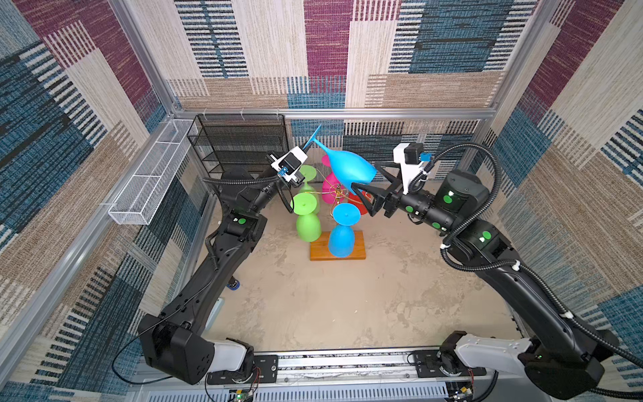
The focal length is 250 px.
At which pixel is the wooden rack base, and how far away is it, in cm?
(318, 252), 96.9 cm
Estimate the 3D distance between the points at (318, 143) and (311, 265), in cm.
52.7
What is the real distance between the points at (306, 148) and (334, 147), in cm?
56.8
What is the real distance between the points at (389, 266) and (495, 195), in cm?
59.8
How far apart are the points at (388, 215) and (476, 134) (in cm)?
79.5
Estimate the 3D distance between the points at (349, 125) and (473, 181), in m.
0.693
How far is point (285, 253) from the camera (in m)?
0.994
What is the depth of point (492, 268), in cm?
42.5
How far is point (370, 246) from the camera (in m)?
1.014
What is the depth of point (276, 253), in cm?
99.7
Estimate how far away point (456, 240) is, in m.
0.444
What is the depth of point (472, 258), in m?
0.437
